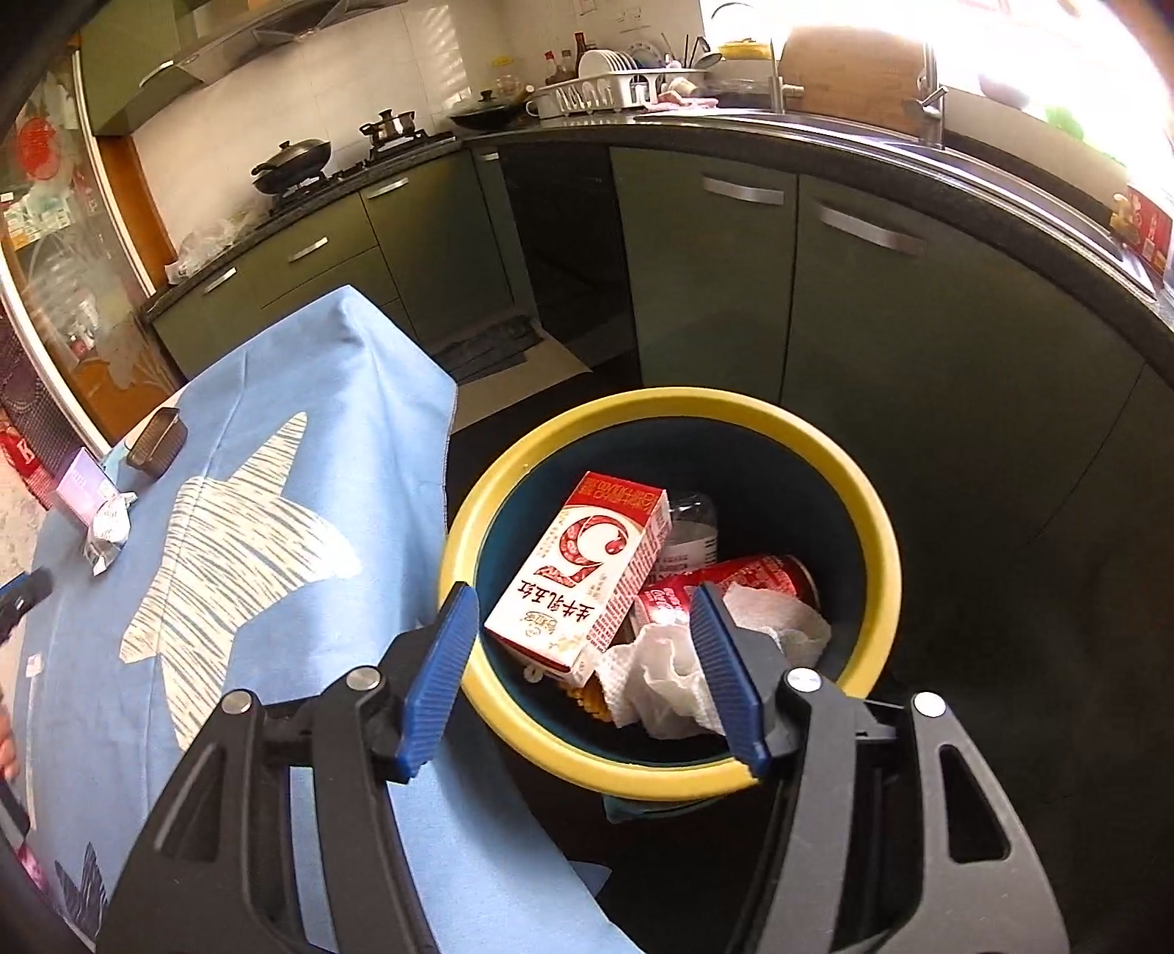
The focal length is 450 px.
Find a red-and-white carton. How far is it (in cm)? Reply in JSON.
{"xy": [564, 607], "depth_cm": 21.8}
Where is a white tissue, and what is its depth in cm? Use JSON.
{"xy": [654, 680], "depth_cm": 20.1}
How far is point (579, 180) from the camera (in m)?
0.757
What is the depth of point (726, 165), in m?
0.437
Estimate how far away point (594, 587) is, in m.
0.223
